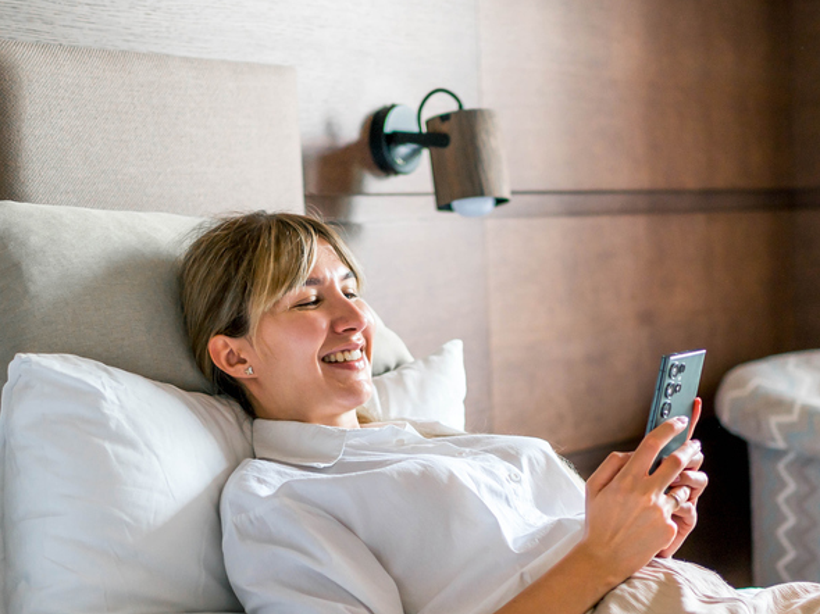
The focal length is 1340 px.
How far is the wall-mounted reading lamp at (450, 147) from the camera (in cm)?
238.3
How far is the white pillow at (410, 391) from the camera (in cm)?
199.3
